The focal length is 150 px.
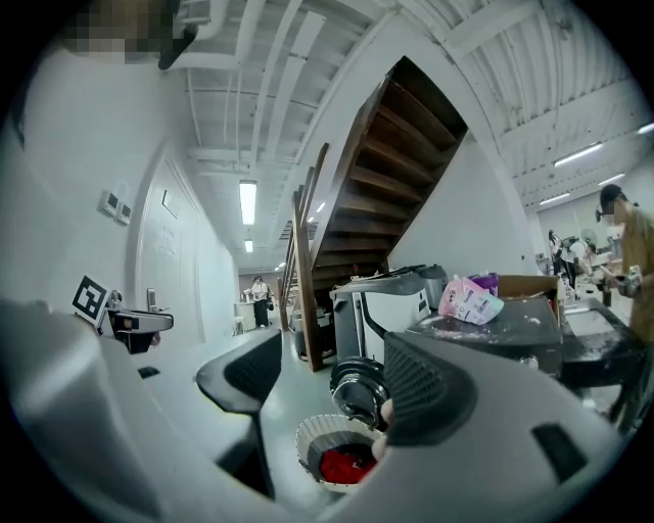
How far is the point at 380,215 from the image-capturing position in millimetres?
1695

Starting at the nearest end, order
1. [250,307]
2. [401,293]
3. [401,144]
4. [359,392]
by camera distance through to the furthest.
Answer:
[359,392] < [401,293] < [401,144] < [250,307]

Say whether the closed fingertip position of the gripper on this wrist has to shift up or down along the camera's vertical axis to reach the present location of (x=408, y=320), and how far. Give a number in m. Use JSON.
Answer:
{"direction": "down", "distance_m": 0.306}

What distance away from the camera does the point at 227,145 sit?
1051 millimetres

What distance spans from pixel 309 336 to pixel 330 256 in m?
1.035

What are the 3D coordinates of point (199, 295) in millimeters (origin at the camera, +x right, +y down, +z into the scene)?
(-1482, 412, 1403)

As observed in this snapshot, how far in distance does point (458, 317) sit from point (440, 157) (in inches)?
66.97

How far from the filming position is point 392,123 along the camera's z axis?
919mm

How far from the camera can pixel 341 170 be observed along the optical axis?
3.849 ft

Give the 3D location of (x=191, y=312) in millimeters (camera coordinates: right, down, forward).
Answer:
(-1491, 565, 1263)

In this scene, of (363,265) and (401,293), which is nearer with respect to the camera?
(401,293)

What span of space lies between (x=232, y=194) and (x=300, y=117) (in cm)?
170.0

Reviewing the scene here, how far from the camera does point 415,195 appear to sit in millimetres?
1625

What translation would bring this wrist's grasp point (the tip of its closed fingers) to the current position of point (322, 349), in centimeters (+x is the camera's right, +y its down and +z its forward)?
(-11.7, 120.6, 185.0)

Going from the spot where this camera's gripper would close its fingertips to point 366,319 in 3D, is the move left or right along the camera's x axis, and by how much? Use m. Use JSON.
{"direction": "right", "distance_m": 0.235}

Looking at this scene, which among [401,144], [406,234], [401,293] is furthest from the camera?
[406,234]

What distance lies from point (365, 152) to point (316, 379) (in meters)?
2.311

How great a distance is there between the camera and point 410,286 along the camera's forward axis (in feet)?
2.988

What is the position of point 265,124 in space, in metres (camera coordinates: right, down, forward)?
(-0.554, -1.134, 0.984)

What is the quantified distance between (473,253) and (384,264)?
129.4 cm

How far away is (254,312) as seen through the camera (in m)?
4.069

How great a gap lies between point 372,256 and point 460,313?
1850mm

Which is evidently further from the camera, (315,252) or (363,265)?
(363,265)

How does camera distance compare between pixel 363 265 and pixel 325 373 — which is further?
pixel 363 265

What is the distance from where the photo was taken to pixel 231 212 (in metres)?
2.686

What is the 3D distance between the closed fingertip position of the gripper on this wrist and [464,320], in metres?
0.713

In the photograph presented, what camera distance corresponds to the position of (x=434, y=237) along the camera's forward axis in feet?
5.486
